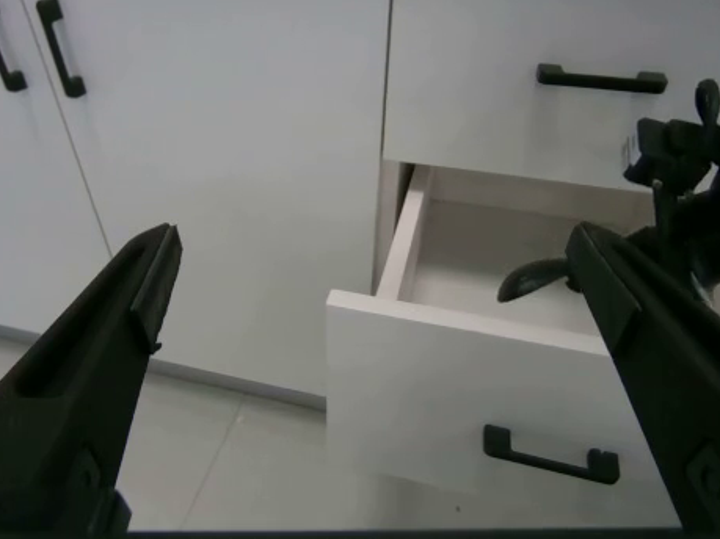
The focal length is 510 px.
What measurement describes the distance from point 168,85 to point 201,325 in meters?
0.355

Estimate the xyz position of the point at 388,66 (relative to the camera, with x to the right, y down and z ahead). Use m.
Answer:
(0.025, -0.191, 0.489)

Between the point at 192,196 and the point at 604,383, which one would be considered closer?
the point at 604,383

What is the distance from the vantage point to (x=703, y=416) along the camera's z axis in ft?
0.274

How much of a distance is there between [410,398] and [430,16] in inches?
12.85

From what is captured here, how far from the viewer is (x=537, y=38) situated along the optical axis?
0.448 metres

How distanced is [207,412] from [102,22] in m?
0.613

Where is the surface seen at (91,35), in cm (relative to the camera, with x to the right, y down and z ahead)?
(-27.9, -24.3, 52.6)

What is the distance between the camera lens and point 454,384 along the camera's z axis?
1.257 feet

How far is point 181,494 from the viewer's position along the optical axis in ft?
2.561

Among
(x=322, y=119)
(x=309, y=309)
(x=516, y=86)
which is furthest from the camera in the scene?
(x=309, y=309)

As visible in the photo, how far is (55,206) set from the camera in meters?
0.683

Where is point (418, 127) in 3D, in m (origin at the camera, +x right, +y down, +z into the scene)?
(0.056, -0.140, 0.515)

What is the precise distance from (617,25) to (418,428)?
36.9 cm

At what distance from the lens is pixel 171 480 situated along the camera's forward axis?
0.794m

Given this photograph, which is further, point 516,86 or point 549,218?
point 549,218

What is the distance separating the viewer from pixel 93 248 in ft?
2.342

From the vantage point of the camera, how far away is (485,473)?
0.451 m

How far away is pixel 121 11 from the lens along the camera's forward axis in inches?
19.87

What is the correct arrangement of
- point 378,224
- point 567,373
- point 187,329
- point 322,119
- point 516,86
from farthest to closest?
point 187,329
point 378,224
point 322,119
point 516,86
point 567,373

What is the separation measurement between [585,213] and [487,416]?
1.457ft

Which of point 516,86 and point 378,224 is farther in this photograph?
point 378,224

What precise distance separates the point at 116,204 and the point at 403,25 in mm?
425
